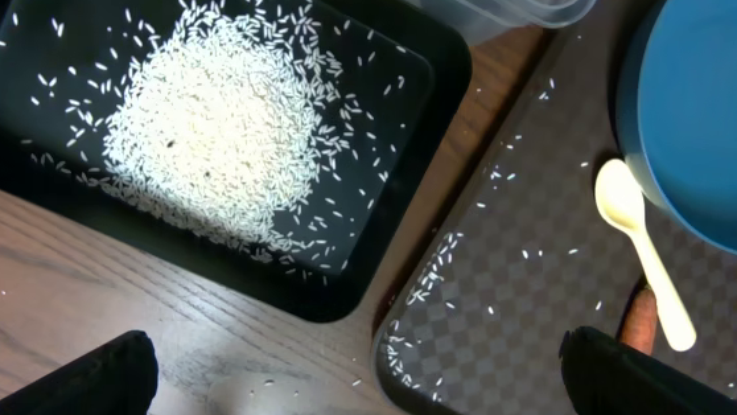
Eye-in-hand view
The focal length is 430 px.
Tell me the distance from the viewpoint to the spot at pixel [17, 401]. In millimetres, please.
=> The spot at pixel [17, 401] sits about 62 mm away.
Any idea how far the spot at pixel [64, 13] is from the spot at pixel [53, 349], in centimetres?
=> They're about 21.1 cm apart.
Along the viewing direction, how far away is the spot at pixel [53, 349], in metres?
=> Looks like 0.273 m.
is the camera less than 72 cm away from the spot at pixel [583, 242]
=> Yes.
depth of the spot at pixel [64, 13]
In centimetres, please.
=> Roughly 24.4 cm from the viewpoint.
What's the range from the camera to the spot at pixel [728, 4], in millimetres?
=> The spot at pixel [728, 4] sits about 296 mm away.
